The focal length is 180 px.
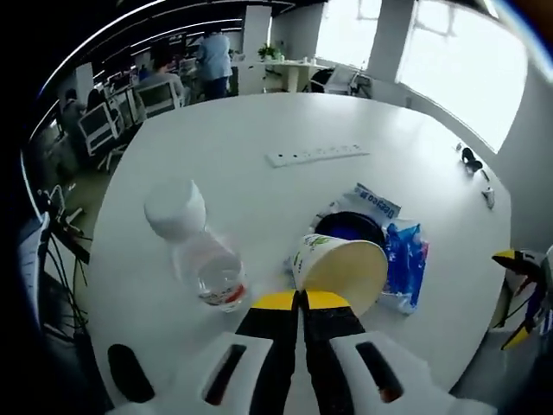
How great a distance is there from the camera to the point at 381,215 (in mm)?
305

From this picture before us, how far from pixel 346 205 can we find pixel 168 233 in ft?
0.94

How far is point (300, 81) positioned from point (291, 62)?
0.48 metres

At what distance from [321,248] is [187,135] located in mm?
532

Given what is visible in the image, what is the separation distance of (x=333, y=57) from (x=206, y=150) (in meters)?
3.79

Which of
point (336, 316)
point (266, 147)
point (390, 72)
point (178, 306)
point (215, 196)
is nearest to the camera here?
point (336, 316)

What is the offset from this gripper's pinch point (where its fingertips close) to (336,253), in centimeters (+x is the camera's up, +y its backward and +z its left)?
(2.3, 0.9, -3.0)

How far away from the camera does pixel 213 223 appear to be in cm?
27.2

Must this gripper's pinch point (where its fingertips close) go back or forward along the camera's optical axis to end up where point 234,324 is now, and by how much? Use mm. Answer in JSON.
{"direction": "forward", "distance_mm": 60}

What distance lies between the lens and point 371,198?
31.9 cm

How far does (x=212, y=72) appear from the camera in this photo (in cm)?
162.0

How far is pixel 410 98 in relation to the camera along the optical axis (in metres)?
1.72

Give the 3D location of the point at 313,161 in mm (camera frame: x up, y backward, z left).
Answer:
(116, -403, -43)

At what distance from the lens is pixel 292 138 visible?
18.10 inches

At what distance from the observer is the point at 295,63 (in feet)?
7.58

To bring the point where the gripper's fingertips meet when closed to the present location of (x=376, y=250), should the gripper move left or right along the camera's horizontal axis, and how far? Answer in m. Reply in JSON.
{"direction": "right", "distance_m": 0.062}

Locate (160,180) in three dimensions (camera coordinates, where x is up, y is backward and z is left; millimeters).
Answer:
(70, -319, 296)

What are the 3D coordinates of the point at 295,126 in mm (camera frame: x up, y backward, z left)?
(258, -511, -2)

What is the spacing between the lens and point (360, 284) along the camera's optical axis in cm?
12.1

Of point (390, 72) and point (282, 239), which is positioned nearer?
point (282, 239)

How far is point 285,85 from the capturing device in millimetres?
3209

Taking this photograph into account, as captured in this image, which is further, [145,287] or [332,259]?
[145,287]

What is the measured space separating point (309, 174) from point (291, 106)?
0.43 metres

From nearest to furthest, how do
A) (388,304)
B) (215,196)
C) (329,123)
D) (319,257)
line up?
1. (319,257)
2. (388,304)
3. (215,196)
4. (329,123)

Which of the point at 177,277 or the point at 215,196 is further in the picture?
the point at 215,196

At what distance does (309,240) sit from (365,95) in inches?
116.72

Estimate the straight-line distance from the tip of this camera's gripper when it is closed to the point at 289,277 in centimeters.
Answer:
11.5
